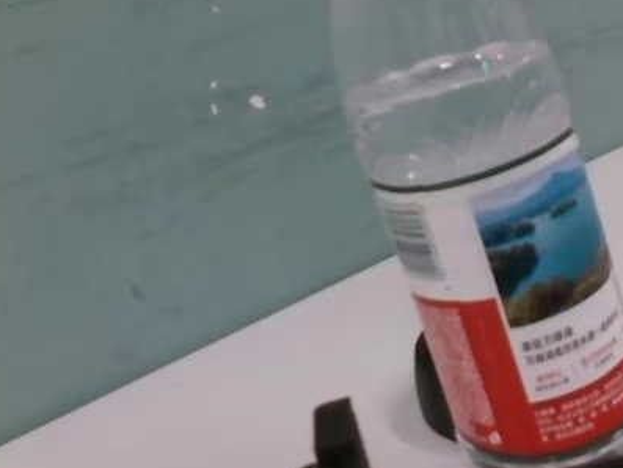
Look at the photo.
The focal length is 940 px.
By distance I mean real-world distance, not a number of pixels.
(1) If I drew a straight line from the point at (305, 435) to the point at (568, 324), how long would it be? Tell me briefly.
Solution: Estimated: 7.2 inches.
(2) Compared with the point at (568, 324), is the point at (273, 200) closer to the camera? (Y/N)
Solution: N
(3) Could you check if the point at (217, 288) is closer to the camera than 50 inches? (Y/N)
Solution: Y
